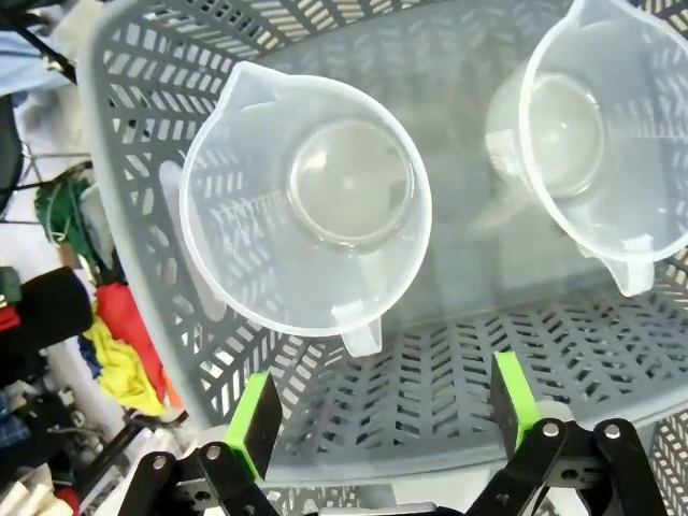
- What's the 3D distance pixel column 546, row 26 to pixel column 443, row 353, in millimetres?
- 215 millimetres.
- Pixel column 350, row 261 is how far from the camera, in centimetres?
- 23.3 centimetres.
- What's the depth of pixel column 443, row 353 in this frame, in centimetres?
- 22.1 centimetres.
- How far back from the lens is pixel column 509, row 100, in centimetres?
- 20.7 centimetres.
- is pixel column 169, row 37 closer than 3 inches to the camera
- No.
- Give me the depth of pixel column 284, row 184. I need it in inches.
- 9.6 inches.
